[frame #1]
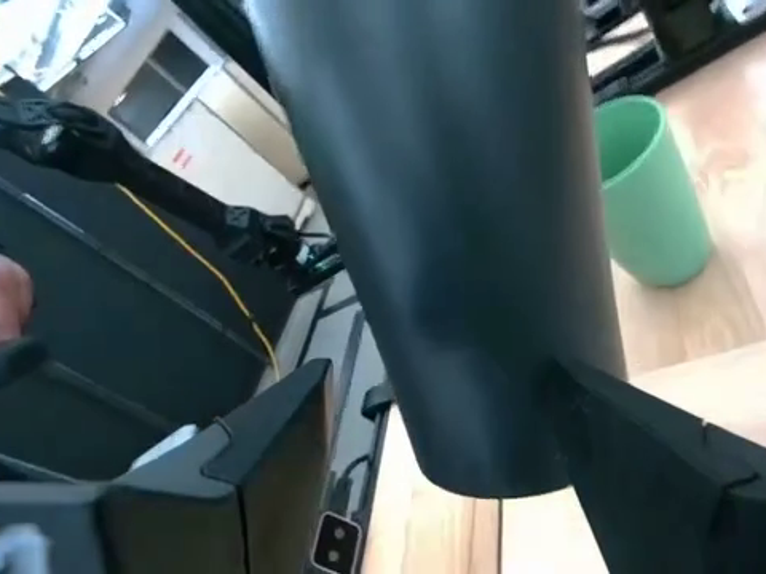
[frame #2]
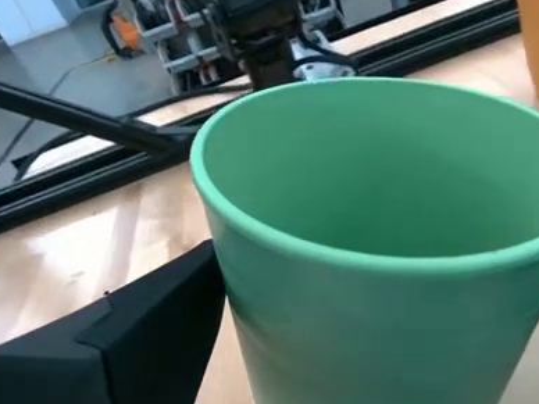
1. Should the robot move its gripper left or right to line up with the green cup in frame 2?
right
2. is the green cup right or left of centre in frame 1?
right
